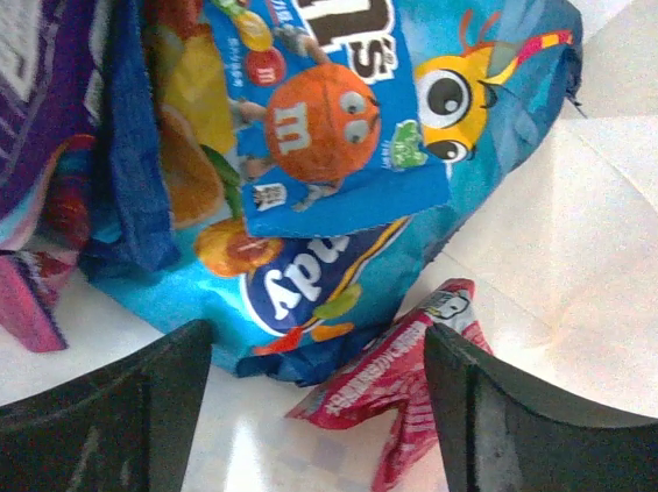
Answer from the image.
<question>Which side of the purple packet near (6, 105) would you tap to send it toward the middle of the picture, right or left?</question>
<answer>left</answer>
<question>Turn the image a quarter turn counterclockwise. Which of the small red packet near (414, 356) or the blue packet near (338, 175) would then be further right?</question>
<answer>the small red packet</answer>
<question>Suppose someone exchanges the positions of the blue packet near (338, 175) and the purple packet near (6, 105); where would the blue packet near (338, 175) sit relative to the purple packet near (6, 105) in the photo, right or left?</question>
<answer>left</answer>
